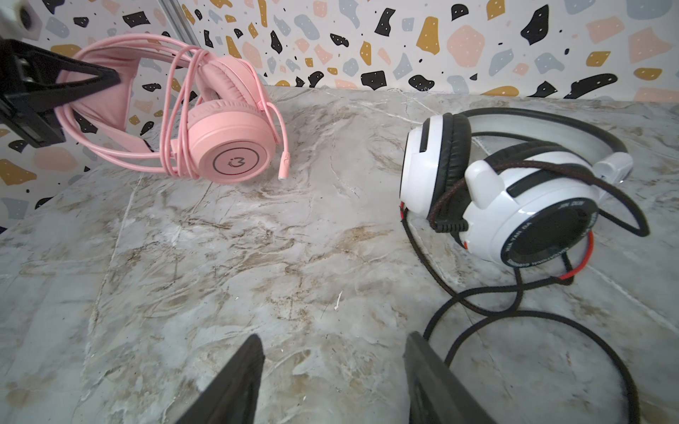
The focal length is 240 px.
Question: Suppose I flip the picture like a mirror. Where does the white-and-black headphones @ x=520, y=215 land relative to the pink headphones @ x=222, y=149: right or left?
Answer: left

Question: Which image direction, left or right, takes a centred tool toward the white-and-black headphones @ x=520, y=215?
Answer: right

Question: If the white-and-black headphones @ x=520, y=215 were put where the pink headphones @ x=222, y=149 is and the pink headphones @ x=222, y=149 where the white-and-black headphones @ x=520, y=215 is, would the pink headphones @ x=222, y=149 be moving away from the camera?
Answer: no

